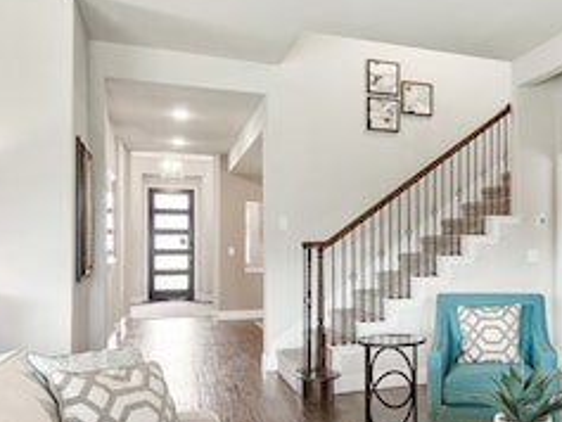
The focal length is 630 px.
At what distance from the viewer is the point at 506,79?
683 centimetres

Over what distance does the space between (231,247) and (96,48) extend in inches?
207

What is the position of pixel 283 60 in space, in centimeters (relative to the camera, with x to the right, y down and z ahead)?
(10, -143, 634)

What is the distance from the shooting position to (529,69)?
206 inches

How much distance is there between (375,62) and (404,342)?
3485mm

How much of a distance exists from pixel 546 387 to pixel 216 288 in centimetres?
923

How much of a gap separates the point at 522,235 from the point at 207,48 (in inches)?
129

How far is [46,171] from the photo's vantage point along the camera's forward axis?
477cm

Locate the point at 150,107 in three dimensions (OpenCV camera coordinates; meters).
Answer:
(-1.28, -1.10, 7.58)

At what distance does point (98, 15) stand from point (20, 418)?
4040 mm

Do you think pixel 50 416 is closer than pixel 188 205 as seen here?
Yes

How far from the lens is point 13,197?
186 inches

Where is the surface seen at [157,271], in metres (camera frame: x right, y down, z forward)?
(-2.18, 1.21, 13.33)

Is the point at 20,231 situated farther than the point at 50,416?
Yes

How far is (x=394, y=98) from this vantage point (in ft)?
21.8

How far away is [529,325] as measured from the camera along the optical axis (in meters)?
3.73

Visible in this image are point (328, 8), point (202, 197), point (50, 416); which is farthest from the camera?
point (202, 197)

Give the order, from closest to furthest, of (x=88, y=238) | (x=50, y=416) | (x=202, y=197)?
(x=50, y=416), (x=88, y=238), (x=202, y=197)

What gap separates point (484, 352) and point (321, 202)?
308 cm

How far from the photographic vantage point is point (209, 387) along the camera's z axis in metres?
5.61

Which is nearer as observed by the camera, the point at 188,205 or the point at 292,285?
the point at 292,285

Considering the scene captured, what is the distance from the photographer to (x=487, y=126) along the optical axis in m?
6.00

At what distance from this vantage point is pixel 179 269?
13.4 metres
